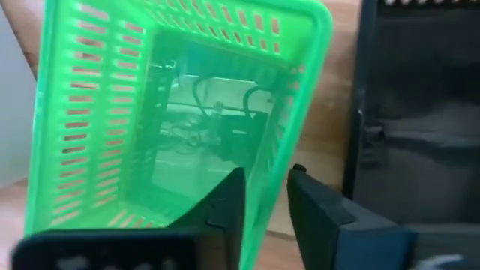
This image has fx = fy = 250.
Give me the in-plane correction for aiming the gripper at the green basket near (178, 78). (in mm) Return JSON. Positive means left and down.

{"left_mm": 52, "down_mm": -36}

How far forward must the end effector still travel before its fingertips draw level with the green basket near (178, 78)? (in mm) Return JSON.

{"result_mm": 59}

